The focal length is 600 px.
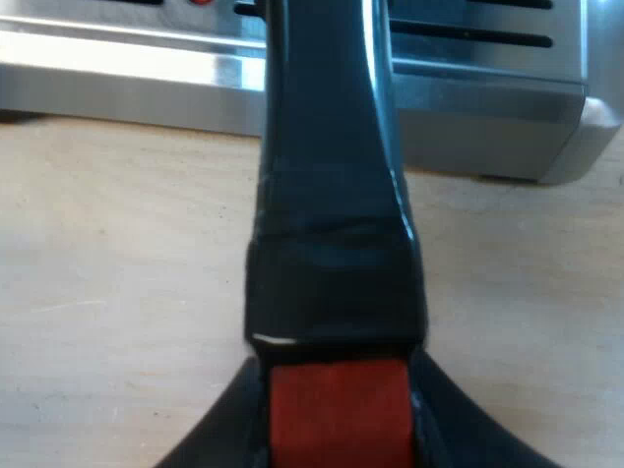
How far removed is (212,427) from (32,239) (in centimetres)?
20.9

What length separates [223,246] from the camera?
26.3 centimetres

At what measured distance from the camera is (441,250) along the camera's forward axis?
26.7 centimetres

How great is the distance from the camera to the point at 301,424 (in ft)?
0.283

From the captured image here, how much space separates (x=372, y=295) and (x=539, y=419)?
0.195 meters

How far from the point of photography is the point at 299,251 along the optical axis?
0.310 ft

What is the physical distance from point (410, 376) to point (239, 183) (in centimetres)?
18.9

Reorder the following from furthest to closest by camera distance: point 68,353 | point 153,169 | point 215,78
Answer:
point 153,169 → point 68,353 → point 215,78

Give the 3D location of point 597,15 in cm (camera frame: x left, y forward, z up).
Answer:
(-11.1, 23.5, 8.5)

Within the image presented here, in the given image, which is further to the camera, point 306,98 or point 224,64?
point 224,64

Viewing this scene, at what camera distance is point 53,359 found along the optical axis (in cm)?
24.8

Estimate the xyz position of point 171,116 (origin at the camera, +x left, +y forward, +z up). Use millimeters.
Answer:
(54, 234, 45)

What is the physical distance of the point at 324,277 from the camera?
0.303ft

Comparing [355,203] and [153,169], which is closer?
[355,203]

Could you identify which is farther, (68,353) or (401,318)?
(68,353)

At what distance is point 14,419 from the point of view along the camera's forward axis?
0.791ft

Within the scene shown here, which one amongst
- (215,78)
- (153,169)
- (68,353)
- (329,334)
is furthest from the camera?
(153,169)

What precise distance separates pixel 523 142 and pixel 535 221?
0.055m

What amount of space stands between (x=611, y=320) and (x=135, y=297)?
0.678 feet

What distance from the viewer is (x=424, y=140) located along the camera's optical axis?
23.3cm

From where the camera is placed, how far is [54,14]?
0.223 meters

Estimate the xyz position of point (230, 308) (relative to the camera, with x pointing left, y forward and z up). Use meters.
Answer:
(0.035, 0.256, -0.032)

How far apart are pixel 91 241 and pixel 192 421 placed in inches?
3.45
